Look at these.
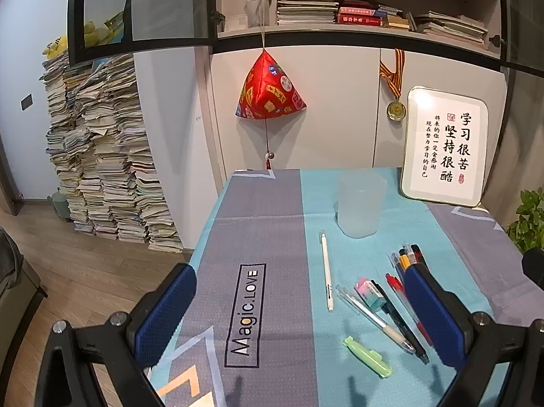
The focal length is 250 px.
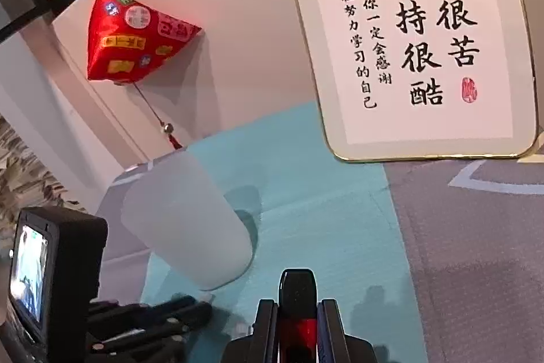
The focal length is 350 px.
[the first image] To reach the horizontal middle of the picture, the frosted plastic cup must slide left.
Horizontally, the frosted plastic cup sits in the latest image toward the left.
